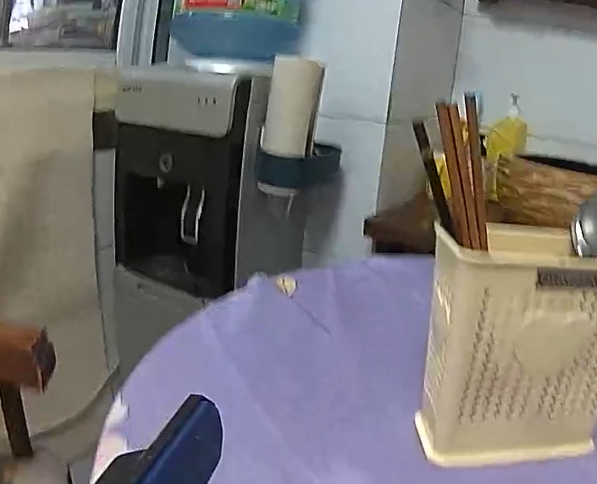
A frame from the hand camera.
depth from camera for the spot at pixel x=275, y=200
Give it in m.
Answer: 0.939
Can you see whether the spot at pixel x=69, y=13 or the spot at pixel x=340, y=437 is farther from the camera?
Answer: spot at pixel x=69, y=13
In this picture, how far from the camera is the spot at pixel x=129, y=93 in m?
Answer: 0.958
